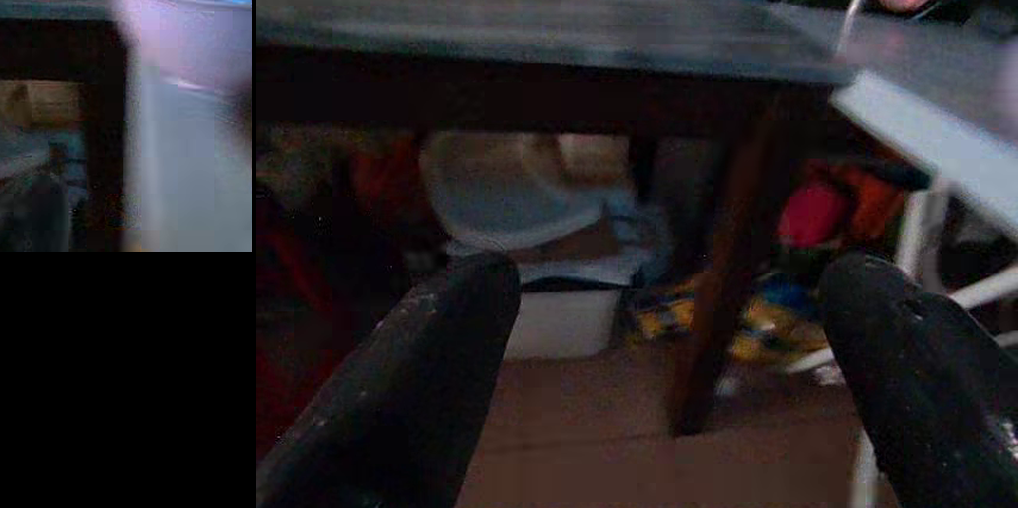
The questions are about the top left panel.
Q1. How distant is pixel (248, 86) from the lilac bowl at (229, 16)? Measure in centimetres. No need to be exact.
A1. Around 4cm

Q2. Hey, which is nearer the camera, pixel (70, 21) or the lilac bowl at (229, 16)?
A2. The lilac bowl at (229, 16)

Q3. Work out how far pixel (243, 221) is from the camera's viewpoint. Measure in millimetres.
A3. Around 177mm

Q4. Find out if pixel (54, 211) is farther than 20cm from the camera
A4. Nope

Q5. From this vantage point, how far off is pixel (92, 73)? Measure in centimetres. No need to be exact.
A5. Around 53cm

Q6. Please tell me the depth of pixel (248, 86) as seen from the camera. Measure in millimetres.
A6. Around 227mm

